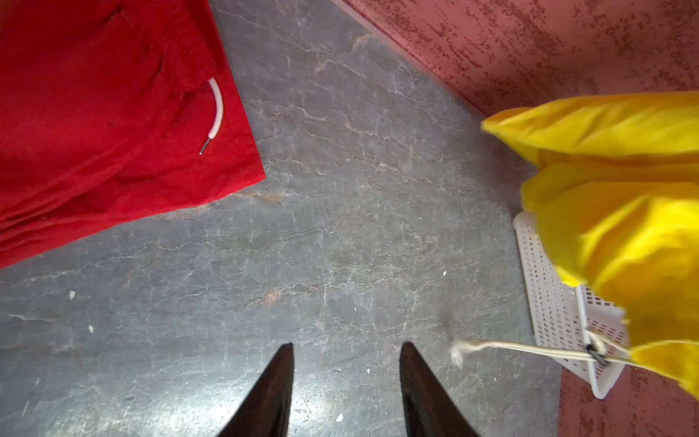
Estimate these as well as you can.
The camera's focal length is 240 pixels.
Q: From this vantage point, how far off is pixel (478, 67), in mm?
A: 395 mm
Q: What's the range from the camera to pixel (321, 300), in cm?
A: 29.4 cm
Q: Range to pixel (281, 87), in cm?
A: 28.0 cm
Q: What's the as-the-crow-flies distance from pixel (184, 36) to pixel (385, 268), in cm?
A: 31.1 cm
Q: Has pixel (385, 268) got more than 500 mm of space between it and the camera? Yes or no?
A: no
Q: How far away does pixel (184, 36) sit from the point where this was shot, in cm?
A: 20.0 cm
